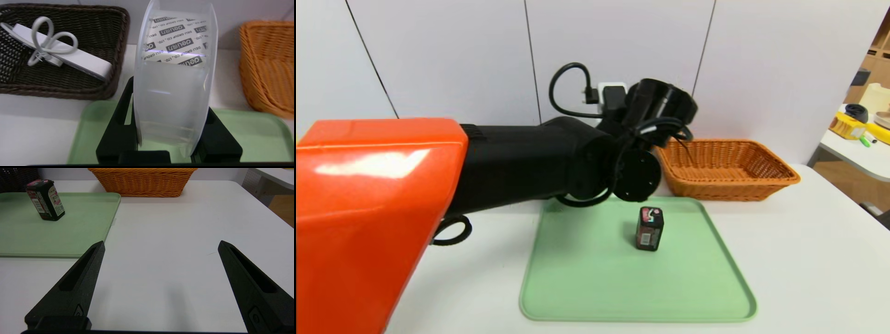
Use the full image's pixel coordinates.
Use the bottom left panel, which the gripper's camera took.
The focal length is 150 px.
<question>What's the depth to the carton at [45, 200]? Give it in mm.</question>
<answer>314mm</answer>
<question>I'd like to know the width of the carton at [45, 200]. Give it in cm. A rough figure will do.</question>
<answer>5cm</answer>
